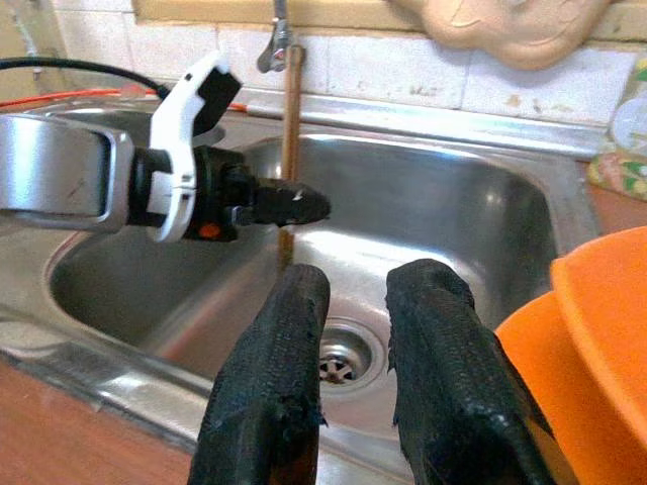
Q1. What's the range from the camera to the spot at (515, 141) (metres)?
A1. The spot at (515, 141) sits about 0.462 meters away.

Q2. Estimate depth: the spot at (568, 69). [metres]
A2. Close to 0.446 meters.

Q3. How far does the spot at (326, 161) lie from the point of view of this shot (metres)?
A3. Depth: 0.512 meters.

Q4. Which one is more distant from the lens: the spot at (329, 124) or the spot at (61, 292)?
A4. The spot at (329, 124) is the more distant one.

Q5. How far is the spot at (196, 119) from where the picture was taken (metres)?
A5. It's about 0.251 meters away.

